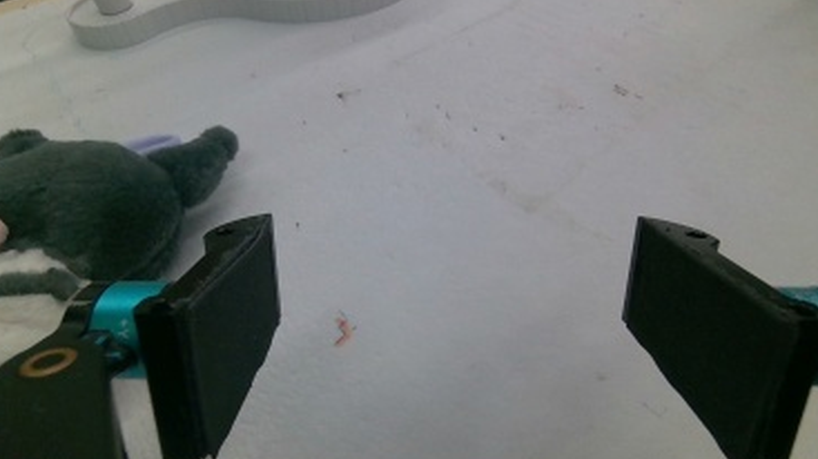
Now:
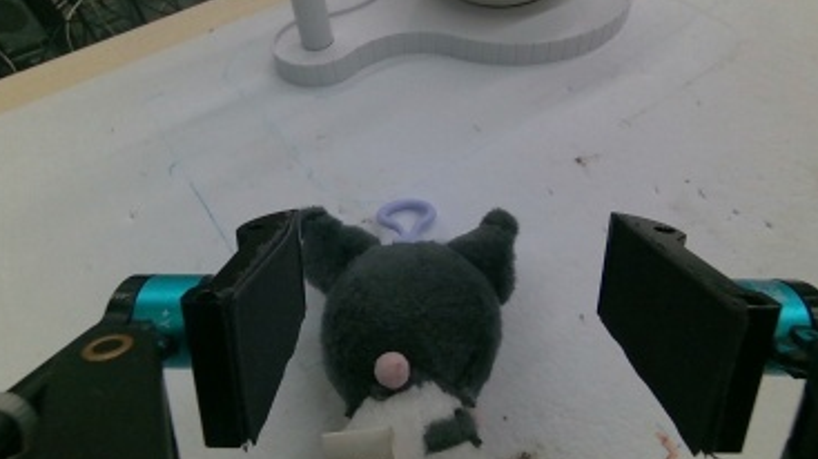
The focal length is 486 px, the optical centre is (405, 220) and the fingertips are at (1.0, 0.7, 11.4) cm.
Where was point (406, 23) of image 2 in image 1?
out of view
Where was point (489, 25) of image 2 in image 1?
out of view
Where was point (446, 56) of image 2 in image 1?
[246, 19]
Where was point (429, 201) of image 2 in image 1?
[176, 134]
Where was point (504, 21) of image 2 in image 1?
out of view
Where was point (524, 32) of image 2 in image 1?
out of view
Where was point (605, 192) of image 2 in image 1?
[356, 120]
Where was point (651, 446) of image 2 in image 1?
[328, 330]
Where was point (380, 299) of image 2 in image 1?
[1, 176]
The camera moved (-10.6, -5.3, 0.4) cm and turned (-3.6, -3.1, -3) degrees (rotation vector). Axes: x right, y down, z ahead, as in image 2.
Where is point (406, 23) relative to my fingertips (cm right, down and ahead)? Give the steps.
In image 1: out of view, so can't triangulate
Depth ≈ 31.0 cm
Right of the camera = (x - centre x) * depth / focal length = (406 - 405) * 31.0 / 486 = 0.1 cm
Down from the camera = (y - centre y) * depth / focal length = (23 - 220) * 31.0 / 486 = -12.6 cm
From the fingertips = (right, down, depth) - fingertips = (0.1, -12.6, 31.0) - (1.0, 0.7, 11.4) = (-0.9, -13.3, 19.6) cm
If I closed now, would that point be between the fingertips? no
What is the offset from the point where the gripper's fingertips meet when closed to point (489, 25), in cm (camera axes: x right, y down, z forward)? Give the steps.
In image 1: out of view, so can't triangulate
Depth ≈ 30.4 cm
Right of the camera = (x - centre x) * depth / focal length = (489 - 405) * 30.4 / 486 = 5.3 cm
Down from the camera = (y - centre y) * depth / focal length = (25 - 220) * 30.4 / 486 = -12.2 cm
From the fingertips = (right, down, depth) - fingertips = (5.3, -12.2, 30.4) - (1.0, 0.7, 11.4) = (4.3, -12.9, 19.0) cm
If I closed now, would that point be between the fingertips? no
